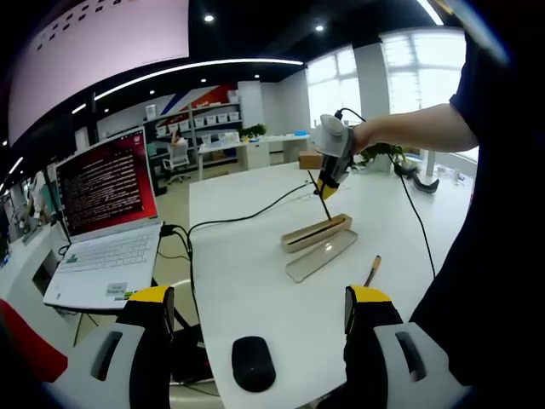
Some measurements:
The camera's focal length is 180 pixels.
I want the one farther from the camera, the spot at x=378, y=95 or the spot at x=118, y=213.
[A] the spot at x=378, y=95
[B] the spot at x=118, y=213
A

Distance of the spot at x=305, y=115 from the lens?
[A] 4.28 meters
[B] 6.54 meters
A

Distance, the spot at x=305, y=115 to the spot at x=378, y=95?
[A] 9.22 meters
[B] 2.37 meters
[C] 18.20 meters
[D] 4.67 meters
B

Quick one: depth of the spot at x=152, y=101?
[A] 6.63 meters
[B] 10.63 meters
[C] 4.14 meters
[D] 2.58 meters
C

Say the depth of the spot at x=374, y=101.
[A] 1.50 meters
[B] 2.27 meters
B

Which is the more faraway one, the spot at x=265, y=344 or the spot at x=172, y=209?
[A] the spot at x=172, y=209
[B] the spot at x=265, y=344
A

